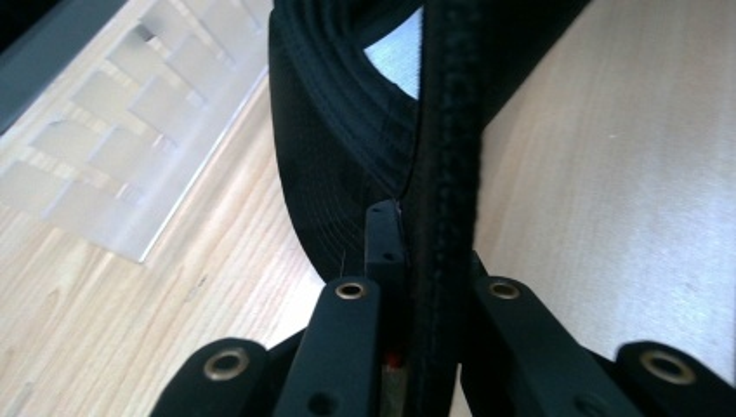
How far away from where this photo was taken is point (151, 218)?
0.879ft

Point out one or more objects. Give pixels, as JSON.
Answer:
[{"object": "cap", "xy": [434, 174]}]

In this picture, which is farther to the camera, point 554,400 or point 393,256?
point 393,256

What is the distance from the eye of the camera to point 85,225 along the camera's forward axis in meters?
0.233

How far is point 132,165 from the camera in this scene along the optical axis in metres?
0.241

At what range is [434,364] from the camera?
6.3 centimetres

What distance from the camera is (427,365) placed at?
0.064 metres

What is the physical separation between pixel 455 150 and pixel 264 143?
0.960ft

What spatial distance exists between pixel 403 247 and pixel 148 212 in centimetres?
24.1

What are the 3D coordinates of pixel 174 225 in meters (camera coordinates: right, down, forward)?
(-0.138, 0.011, 0.267)

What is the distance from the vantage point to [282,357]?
0.215 feet

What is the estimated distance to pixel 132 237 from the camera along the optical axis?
25.4cm

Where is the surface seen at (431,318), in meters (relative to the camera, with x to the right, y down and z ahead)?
(0.010, 0.018, 0.062)

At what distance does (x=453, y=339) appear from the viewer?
62mm

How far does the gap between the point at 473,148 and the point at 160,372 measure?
19.9 centimetres

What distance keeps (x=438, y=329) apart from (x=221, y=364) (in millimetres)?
35

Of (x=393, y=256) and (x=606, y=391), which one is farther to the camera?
(x=393, y=256)
